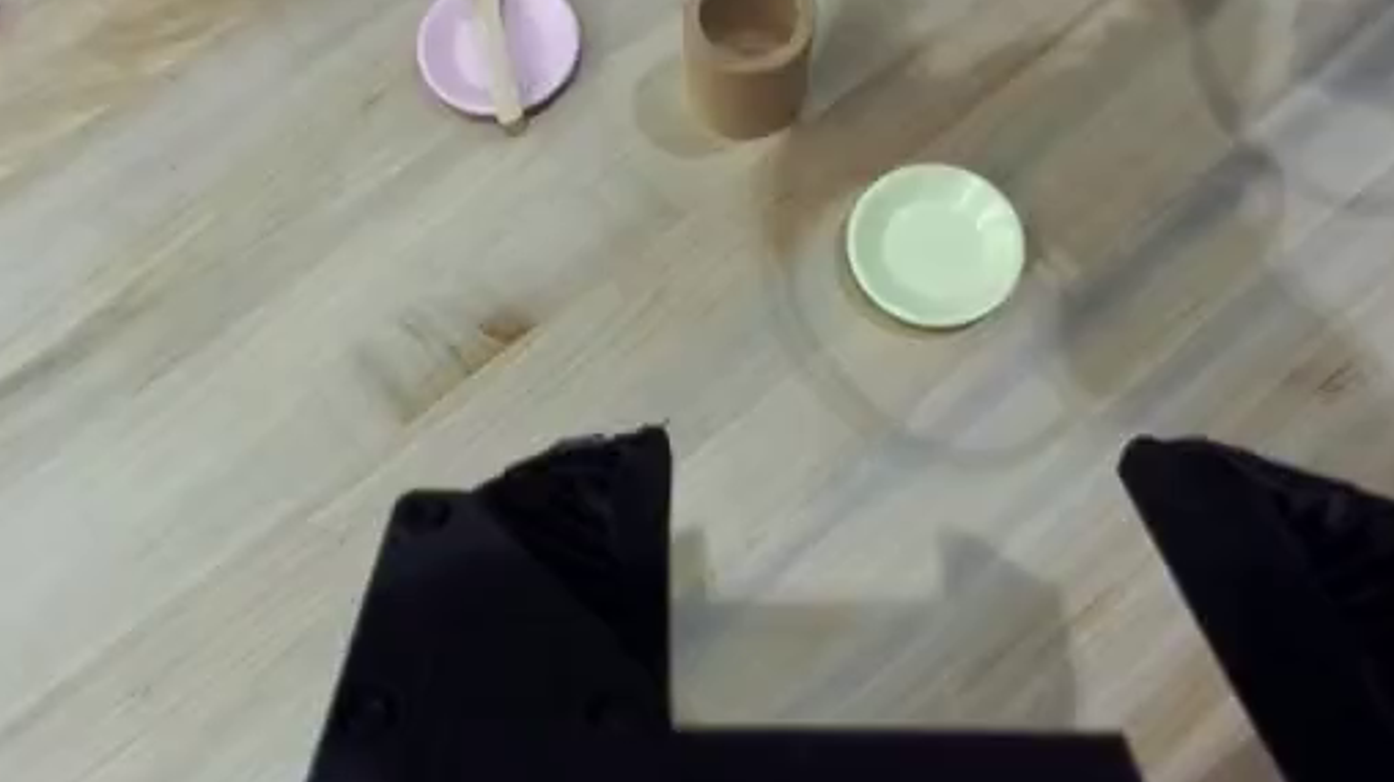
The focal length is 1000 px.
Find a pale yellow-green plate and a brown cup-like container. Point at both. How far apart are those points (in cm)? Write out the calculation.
Pale yellow-green plate: pixel (934, 242), depth ~ 46.1 cm
Brown cup-like container: pixel (747, 50), depth ~ 46.6 cm
Difference across the image ~ 12.5 cm
Depth difference = 46.6 - 46.1 = 0.5 cm
Total distance = sqrt(difference across the image**2 + depth difference**2) = sqrt(12.5**2 + 0.5**2) = 12.5 cm
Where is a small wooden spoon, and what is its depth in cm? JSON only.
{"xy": [495, 37], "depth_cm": 48.9}
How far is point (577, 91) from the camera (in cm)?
49.1
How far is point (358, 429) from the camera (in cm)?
45.0
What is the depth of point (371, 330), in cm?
46.2
